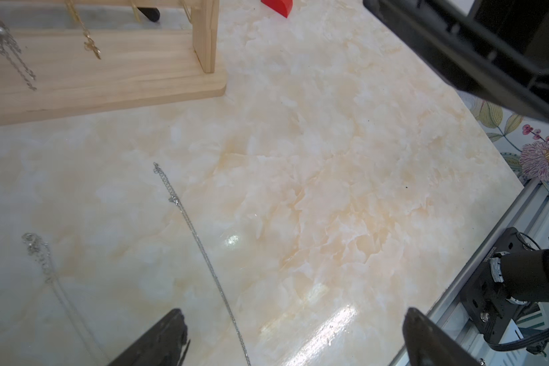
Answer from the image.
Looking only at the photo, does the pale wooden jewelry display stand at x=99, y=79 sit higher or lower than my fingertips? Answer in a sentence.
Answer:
In the photo, the pale wooden jewelry display stand at x=99, y=79 appears higher than the fingertips.
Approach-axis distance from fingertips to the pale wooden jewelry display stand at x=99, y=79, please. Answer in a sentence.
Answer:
The remaining forward travel before the fingers are even with the pale wooden jewelry display stand at x=99, y=79 is 181 millimetres.
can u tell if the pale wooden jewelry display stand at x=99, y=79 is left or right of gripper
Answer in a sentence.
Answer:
Aligning the TCP with the pale wooden jewelry display stand at x=99, y=79 requires a shift to the left.
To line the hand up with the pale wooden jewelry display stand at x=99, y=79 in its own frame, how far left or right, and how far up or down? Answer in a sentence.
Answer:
The sideways and vertical offset from the gripper's axis to the pale wooden jewelry display stand at x=99, y=79 is 191 millimetres to the left and 83 millimetres up.
